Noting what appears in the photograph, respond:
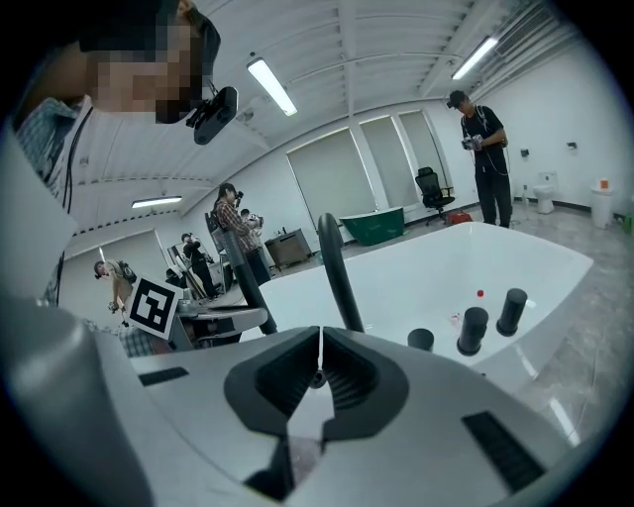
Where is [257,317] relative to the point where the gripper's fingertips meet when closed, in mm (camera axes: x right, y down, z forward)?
(-79, 38, 83)

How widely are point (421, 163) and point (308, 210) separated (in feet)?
9.342

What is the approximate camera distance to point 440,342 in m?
0.466

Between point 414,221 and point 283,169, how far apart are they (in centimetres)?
322.1

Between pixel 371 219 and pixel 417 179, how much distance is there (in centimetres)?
140.7

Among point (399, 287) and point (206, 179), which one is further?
point (206, 179)

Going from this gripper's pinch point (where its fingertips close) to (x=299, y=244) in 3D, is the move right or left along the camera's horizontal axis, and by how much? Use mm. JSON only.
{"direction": "left", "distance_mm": 401}

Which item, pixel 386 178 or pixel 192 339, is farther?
pixel 386 178

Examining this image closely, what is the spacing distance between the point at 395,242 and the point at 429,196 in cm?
129.0

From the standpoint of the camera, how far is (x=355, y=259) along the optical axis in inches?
34.08

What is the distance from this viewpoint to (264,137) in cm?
255.2

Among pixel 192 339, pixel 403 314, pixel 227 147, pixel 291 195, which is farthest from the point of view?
pixel 291 195

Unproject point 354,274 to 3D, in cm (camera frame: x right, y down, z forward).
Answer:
(21.1, 13.7, 86.5)

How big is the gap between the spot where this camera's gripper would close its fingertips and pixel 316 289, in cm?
77.5

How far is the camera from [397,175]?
2.899 metres

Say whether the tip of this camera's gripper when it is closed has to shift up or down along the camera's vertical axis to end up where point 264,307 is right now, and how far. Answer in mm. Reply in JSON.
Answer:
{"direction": "down", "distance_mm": 32}

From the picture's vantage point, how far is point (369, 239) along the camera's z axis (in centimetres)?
279.2

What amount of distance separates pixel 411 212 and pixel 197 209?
5.706 m

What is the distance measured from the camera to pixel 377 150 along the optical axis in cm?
279.4

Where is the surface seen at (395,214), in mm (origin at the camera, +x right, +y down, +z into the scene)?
(1415, -690, 2515)

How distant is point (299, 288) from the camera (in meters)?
0.888

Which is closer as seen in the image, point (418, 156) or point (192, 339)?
point (192, 339)

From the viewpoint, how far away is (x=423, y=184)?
2.546 meters

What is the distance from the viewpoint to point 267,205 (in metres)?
3.404

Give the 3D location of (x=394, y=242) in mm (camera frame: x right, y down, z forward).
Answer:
(1387, -178, 2538)

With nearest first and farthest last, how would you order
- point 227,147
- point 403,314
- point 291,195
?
point 403,314, point 227,147, point 291,195

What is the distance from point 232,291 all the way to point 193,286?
113.6 centimetres
